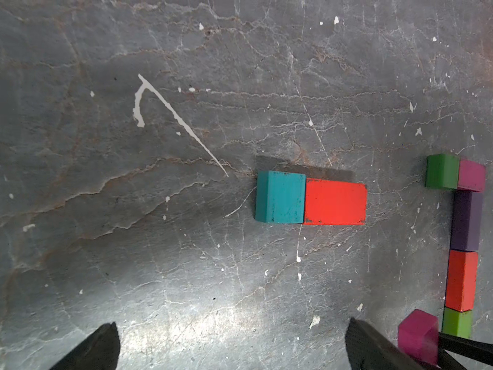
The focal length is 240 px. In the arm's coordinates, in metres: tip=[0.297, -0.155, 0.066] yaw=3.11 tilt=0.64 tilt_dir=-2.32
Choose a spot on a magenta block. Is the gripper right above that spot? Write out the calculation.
Magenta block: at (417, 341)
Where the gripper would land: (194, 293)
Offset right in the image ≈ 0.144 m
Offset up in the image ≈ -0.039 m
Image right, in the arm's axes = (cos(yaw), sin(yaw)) = (cos(3.11), sin(3.11)) = (-1.000, 0.032)
Image up, in the arm's axes = (-sin(yaw), cos(yaw)) = (-0.032, -1.000)
Move = offset right * image right + offset up * image up = 0.144 * (-1.000, 0.032) + (-0.039) * (-0.032, -1.000) = (-0.143, 0.044) m
Goal = tip + move = (0.297, -0.155) + (-0.143, 0.044) = (0.154, -0.111) m
Distance to move = sqrt((-0.143)^2 + 0.044^2) = 0.150 m
Lined up (within 0.02 m)? 0.150 >= 0.02, so no
